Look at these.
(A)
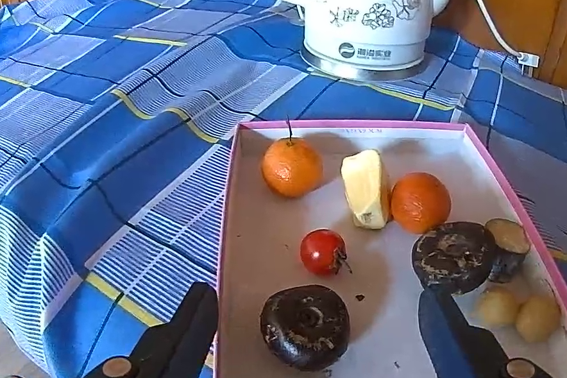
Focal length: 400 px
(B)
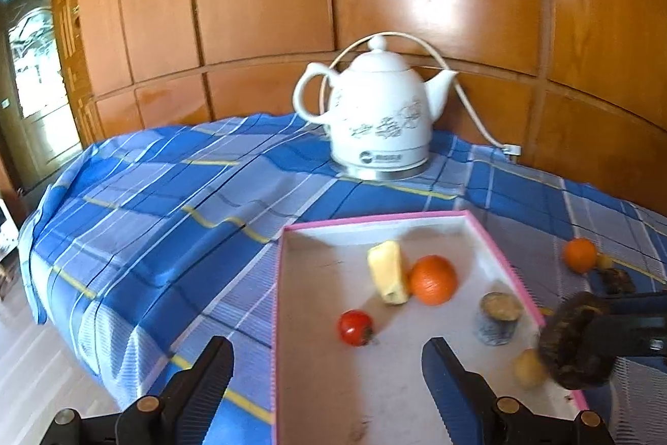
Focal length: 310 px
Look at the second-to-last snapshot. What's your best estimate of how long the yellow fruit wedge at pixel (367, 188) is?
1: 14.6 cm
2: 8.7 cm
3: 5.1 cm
3
